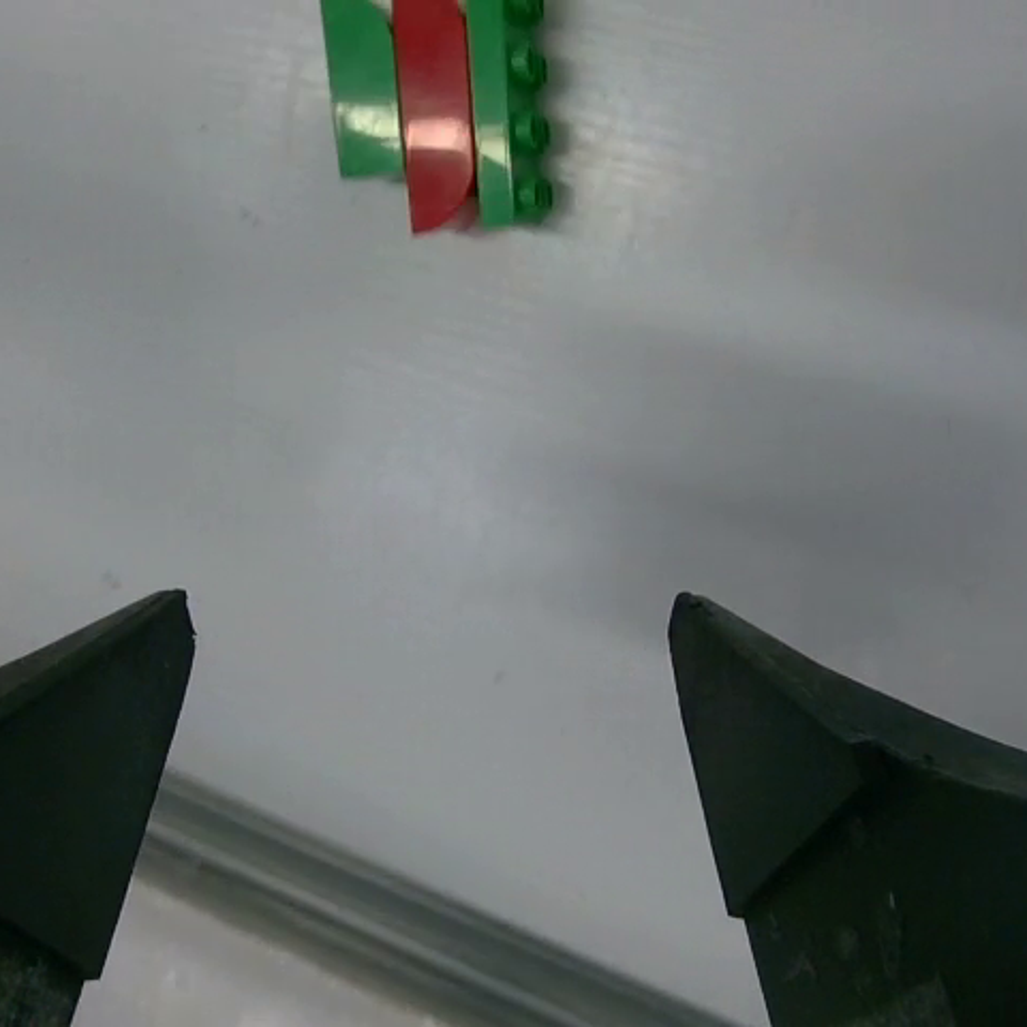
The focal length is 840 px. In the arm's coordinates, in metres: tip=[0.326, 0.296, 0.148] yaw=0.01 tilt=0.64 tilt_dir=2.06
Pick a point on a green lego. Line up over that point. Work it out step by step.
Green lego: at (506, 58)
Going straight down, the gripper lands at: (580, 449)
Offset right in the image: about -0.016 m
Offset up in the image: about 0.107 m
Image right, in the arm's axes = (cos(yaw), sin(yaw)) = (cos(0.01), sin(0.01)) = (1.000, 0.010)
Image up, in the arm's axes = (-sin(yaw), cos(yaw)) = (-0.010, 1.000)
Move = offset right * image right + offset up * image up = -0.016 * (1.000, 0.010) + 0.107 * (-0.010, 1.000) = (-0.017, 0.107) m
New position = tip + move = (0.326, 0.296) + (-0.017, 0.107) = (0.309, 0.403) m
Distance to move = sqrt((-0.017)^2 + 0.107^2) = 0.108 m
Lined up before the move (within 0.02 m)? 0.108 >= 0.02, so no
